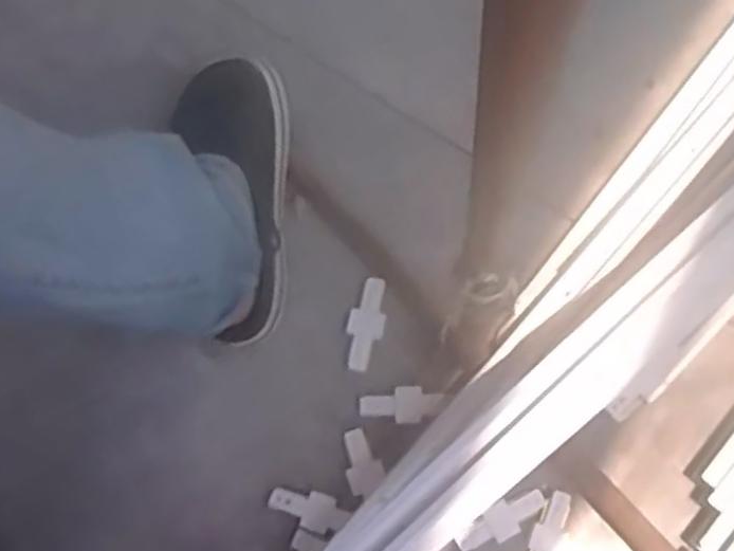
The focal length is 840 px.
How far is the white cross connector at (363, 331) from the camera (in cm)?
80.3
